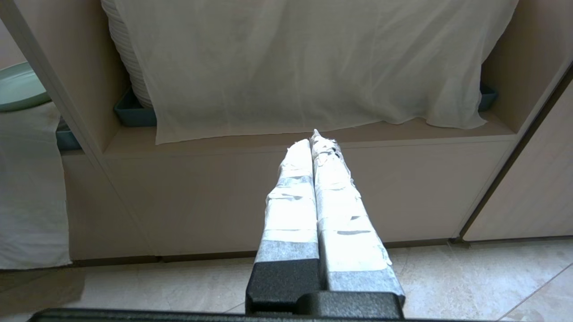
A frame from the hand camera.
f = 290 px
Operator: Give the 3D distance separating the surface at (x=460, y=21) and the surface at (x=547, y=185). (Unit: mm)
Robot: Roughly 463 mm.
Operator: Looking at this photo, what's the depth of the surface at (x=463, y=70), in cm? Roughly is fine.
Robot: 54 cm.
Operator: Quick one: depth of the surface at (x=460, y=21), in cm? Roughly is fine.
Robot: Depth: 51 cm.
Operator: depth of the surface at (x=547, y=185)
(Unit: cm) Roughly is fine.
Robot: The depth is 67 cm.
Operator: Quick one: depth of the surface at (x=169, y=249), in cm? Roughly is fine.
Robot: Approximately 77 cm.
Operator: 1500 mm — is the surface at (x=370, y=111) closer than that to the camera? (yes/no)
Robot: Yes
